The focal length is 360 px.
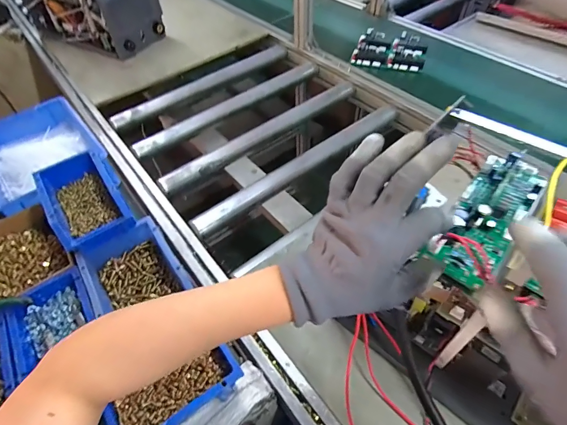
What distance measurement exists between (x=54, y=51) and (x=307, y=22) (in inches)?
32.83

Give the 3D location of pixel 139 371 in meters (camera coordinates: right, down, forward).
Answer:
(-0.120, 0.130, 0.298)

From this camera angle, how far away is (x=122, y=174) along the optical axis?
766 mm

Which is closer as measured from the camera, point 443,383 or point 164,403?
point 164,403

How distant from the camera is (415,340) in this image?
521 mm

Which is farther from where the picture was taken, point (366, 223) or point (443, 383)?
point (443, 383)

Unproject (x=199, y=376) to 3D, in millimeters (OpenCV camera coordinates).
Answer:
(-107, 204, 456)

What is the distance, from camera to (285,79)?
1.021 meters

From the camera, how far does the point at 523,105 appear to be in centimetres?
90.6

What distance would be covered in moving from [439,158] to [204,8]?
3.963 feet

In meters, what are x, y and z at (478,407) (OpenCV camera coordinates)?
(0.245, 0.245, 0.477)

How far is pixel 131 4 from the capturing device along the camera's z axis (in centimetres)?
102.0

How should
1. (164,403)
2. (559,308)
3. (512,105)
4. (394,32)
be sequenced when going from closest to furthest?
(559,308) < (164,403) < (512,105) < (394,32)

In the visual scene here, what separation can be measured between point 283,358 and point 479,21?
4.169 ft

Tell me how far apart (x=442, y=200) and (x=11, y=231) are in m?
0.664

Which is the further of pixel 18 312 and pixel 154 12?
pixel 154 12

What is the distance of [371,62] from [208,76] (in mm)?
483

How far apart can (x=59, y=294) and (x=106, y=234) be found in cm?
10.6

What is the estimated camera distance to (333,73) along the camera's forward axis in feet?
3.478

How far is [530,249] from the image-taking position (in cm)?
23.1

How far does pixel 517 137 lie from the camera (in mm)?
368

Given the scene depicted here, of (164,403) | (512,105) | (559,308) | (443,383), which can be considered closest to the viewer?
(559,308)

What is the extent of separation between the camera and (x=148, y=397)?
450mm
